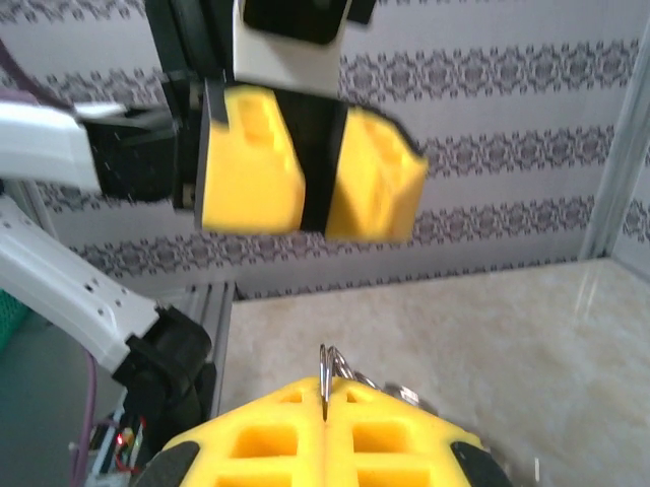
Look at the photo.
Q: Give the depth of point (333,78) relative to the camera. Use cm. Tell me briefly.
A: It's about 18.3 centimetres away.
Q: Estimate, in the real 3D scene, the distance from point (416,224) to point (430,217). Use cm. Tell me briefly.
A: approx 2.7 centimetres
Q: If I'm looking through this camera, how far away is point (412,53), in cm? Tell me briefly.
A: The camera is 60.7 centimetres from point (412,53).
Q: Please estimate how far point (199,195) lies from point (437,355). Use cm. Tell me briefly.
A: Estimated: 48.5 centimetres.
